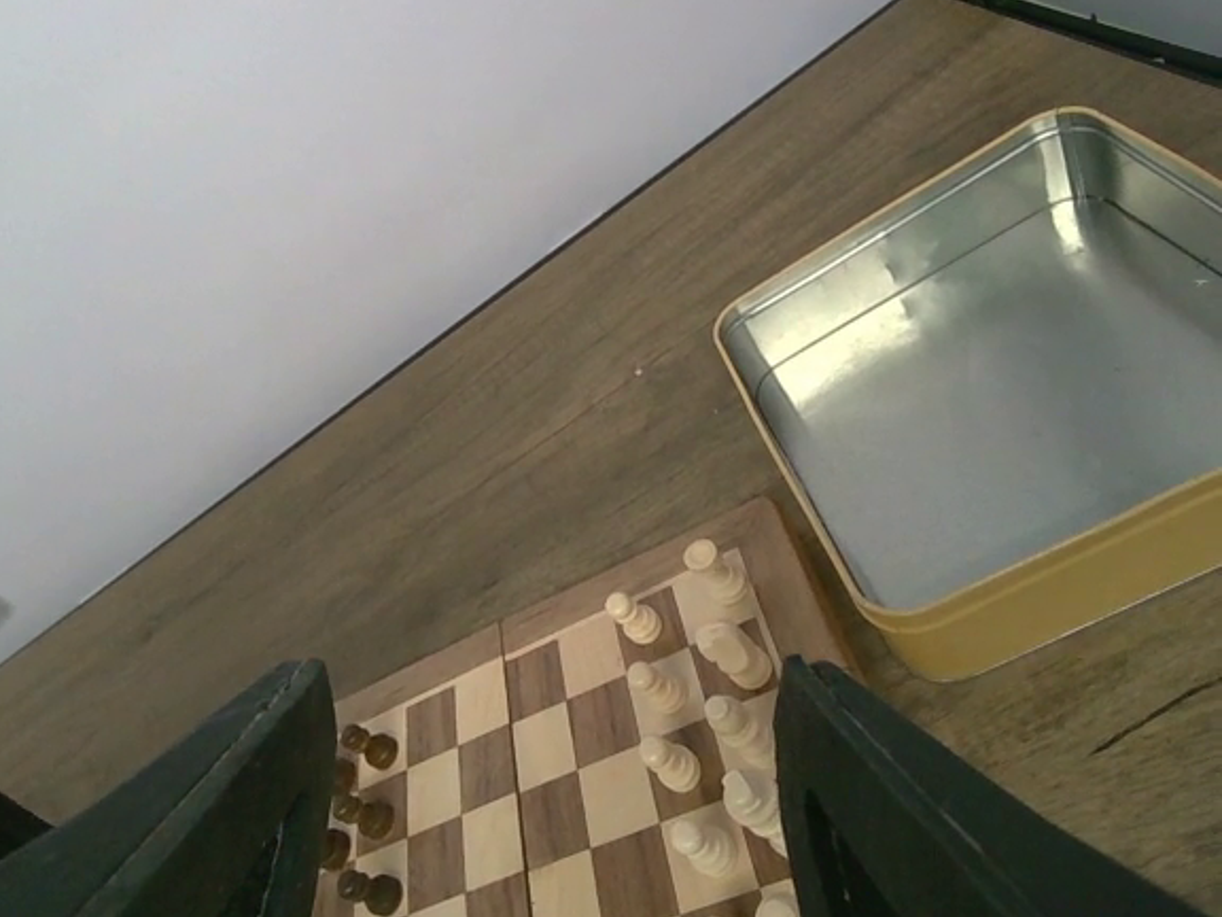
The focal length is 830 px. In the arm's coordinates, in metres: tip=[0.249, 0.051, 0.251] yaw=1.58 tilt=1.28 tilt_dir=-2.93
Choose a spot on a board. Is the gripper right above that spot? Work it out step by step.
Board: pixel (535, 818)
Going straight down, the gripper lands: below the image
Offset right in the image: about -0.148 m
Offset up in the image: about 0.074 m
Image right, in the arm's axes = (cos(yaw), sin(yaw)) = (cos(1.58), sin(1.58)) = (-0.009, 1.000)
Image up, in the arm's axes = (-sin(yaw), cos(yaw)) = (-1.000, -0.009)
Move = offset right * image right + offset up * image up = -0.148 * (-0.009, 1.000) + 0.074 * (-1.000, -0.009) = (-0.073, -0.149) m
Goal = tip + move = (0.249, 0.051) + (-0.073, -0.149) = (0.176, -0.098) m
Length of the move = sqrt((-0.073)^2 + (-0.149)^2) = 0.166 m
Lined up (within 0.02 m)? 0.166 >= 0.02, so no
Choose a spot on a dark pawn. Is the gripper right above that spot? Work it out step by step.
Dark pawn: pixel (380, 892)
Going straight down, the gripper lands: below the image
Offset right in the image: about -0.219 m
Offset up in the image: about 0.055 m
Image right, in the arm's axes = (cos(yaw), sin(yaw)) = (cos(1.58), sin(1.58)) = (-0.009, 1.000)
Image up, in the arm's axes = (-sin(yaw), cos(yaw)) = (-1.000, -0.009)
Move = offset right * image right + offset up * image up = -0.219 * (-0.009, 1.000) + 0.055 * (-1.000, -0.009) = (-0.053, -0.219) m
Goal = tip + move = (0.249, 0.051) + (-0.053, -0.219) = (0.196, -0.168) m
Length of the move = sqrt((-0.053)^2 + (-0.219)^2) = 0.225 m
Lined up (within 0.02 m)? 0.225 >= 0.02, so no
